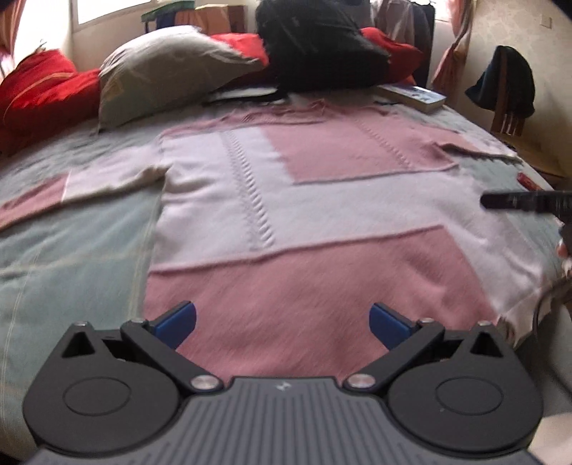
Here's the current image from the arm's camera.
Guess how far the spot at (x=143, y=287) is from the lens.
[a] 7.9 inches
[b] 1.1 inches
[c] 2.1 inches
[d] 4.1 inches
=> a
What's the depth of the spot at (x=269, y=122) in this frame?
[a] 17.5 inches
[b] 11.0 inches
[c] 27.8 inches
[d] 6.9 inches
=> a
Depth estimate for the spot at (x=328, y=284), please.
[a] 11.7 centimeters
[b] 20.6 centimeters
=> b
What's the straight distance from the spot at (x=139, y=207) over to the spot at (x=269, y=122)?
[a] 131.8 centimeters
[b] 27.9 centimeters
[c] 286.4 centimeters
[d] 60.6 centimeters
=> b
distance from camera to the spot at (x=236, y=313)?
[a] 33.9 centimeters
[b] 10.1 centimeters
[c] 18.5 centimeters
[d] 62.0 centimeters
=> c
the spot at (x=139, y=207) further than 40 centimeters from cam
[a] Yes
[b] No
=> b
